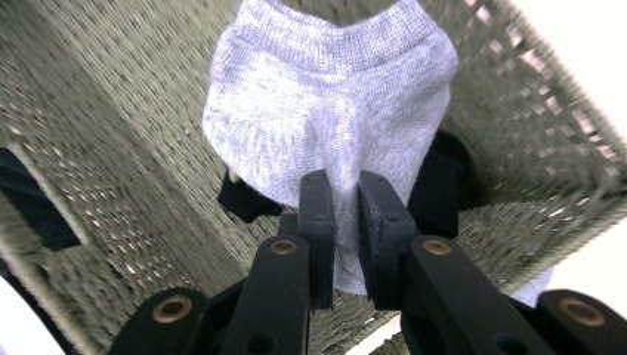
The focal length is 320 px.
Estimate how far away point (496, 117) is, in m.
0.197
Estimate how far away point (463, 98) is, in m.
0.216
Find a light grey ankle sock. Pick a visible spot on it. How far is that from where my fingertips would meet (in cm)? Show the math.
Where the fingertips would meet: at (338, 196), depth: about 11.2 cm
Light grey ankle sock: at (327, 98), depth: about 10.0 cm
Forward = object depth - fingertip depth = 10.0 - 11.2 = -1.2 cm
Right of the fingertips: about -0.4 cm
Down from the fingertips: about -3.1 cm
Distance = sqrt(forward^2 + right^2 + down^2) = sqrt((-1.2)^2 + (-0.4)^2 + (-3.1)^2) = 3.3 cm
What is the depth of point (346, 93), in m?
0.099
